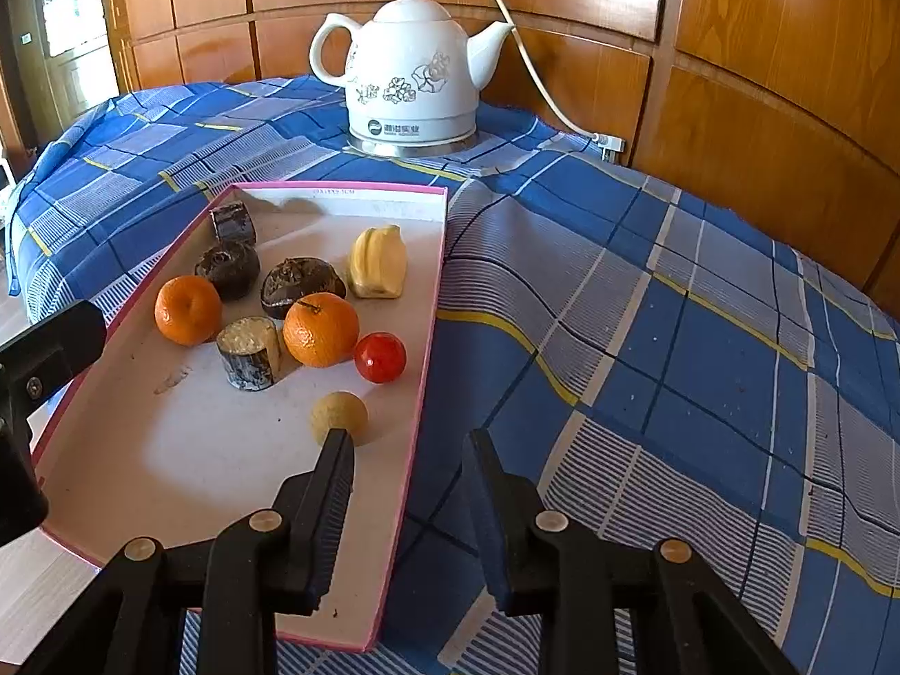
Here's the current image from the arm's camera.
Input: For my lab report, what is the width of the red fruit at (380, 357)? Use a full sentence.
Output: The width of the red fruit at (380, 357) is 2.6 cm.
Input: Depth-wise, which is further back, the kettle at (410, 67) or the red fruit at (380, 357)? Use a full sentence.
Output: Of the kettle at (410, 67) and the red fruit at (380, 357), the one sitting further away is the kettle.
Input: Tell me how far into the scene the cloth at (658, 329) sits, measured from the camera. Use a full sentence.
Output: The image puts the cloth at (658, 329) at a depth of 25.7 cm.
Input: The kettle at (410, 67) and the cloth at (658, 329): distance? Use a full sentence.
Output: distance from the kettle at (410, 67) to the cloth at (658, 329) is roughly 32.6 cm
